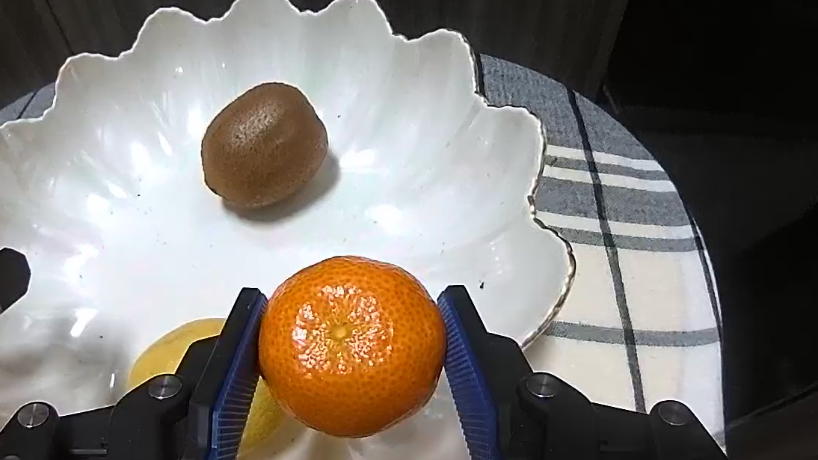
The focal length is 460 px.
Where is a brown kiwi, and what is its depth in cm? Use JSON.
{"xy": [263, 146], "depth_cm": 20.7}
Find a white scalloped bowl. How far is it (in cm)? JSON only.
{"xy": [425, 184], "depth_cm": 22.4}
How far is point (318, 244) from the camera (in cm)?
22.6
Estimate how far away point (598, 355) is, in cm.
18.2
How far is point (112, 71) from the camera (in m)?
0.249
